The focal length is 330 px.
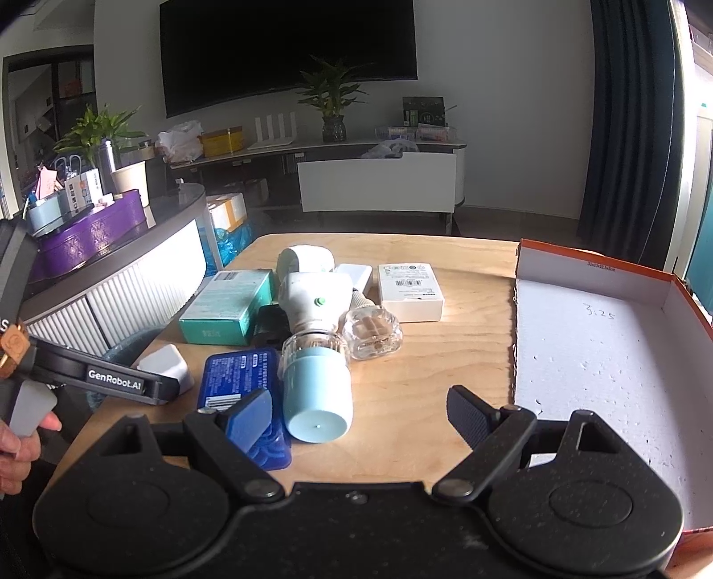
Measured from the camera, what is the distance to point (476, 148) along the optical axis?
138.4 cm

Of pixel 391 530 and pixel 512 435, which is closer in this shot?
pixel 391 530

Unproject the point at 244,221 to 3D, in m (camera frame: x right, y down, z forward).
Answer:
(-0.496, -0.402, 1.367)

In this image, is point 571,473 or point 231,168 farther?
point 231,168

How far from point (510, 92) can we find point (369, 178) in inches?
33.21

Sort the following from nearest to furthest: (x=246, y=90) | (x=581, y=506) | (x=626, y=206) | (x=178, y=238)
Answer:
(x=581, y=506)
(x=178, y=238)
(x=626, y=206)
(x=246, y=90)

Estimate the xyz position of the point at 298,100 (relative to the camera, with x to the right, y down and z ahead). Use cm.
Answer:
(-26.3, -93.0, 123.5)

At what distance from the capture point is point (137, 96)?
1.367 meters

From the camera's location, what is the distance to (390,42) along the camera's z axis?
43.75 inches

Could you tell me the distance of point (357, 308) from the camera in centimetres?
28.6

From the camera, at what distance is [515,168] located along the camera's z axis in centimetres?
139.6

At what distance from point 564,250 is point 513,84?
135.7 centimetres

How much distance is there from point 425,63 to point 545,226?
3.293 ft

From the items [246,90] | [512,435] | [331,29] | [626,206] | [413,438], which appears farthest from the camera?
[246,90]

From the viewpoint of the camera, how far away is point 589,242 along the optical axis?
1279mm

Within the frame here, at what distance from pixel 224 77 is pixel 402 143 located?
1.013m

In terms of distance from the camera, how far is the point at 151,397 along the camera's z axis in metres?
0.180

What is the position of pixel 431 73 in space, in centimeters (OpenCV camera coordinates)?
(33.4, -109.1, 120.6)

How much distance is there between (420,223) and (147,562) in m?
1.601

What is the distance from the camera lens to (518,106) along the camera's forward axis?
3.935ft

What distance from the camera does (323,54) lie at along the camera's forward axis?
3.811 ft

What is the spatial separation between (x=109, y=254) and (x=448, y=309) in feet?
1.598
